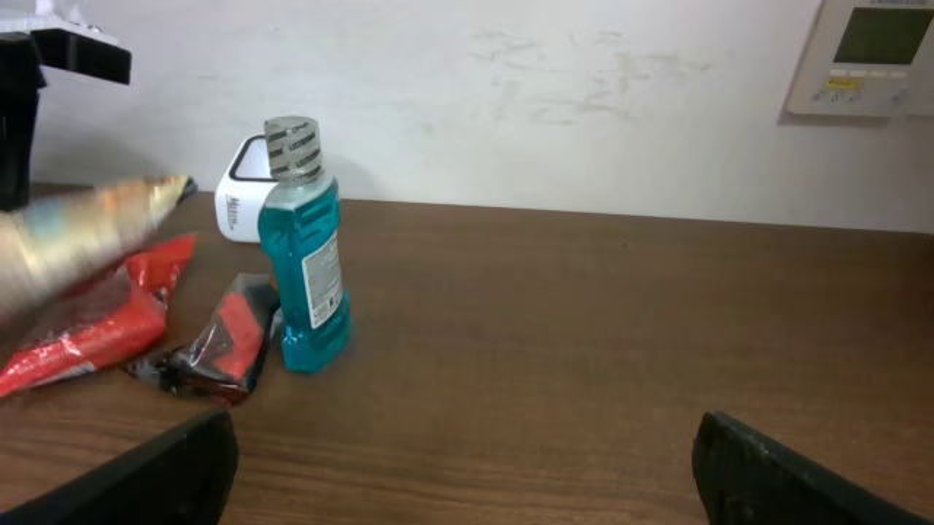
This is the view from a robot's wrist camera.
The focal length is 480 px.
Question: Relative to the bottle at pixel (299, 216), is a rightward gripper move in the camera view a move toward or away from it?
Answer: away from

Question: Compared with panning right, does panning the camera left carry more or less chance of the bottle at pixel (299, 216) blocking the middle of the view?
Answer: more

